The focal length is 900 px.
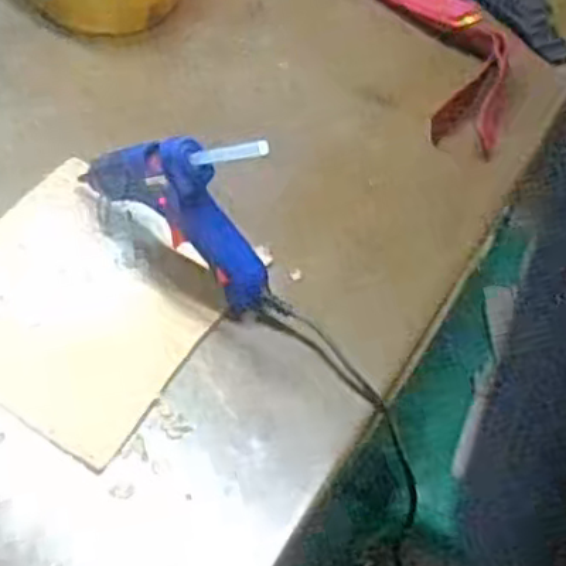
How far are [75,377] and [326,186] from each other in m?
0.223

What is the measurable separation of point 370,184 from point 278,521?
0.821 ft

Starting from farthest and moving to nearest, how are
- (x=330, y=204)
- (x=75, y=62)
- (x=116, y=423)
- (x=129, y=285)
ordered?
(x=75, y=62) > (x=330, y=204) > (x=129, y=285) > (x=116, y=423)

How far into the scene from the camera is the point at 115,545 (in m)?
0.436

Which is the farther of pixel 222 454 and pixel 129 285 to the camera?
pixel 129 285

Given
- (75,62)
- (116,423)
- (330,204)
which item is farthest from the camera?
(75,62)

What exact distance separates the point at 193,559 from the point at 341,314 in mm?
169

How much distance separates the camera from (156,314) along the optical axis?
1.700 feet

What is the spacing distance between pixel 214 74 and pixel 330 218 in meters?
0.169

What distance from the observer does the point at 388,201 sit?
23.56 inches

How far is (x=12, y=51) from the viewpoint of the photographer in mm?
659

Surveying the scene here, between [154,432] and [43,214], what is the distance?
17.0 centimetres

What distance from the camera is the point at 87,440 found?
1.526 feet

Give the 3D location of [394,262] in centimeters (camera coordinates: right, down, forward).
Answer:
(6.8, -1.3, 56.3)

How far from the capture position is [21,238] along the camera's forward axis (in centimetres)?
54.4

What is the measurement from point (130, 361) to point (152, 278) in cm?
6.1

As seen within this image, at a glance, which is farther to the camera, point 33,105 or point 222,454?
point 33,105

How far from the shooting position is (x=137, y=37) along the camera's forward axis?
2.265 ft

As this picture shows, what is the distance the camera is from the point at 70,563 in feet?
1.408

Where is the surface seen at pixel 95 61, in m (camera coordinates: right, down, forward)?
(-0.144, -0.170, 0.669)

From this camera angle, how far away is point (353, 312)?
0.537m

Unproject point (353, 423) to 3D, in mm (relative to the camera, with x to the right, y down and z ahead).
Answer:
(36, 74, 494)
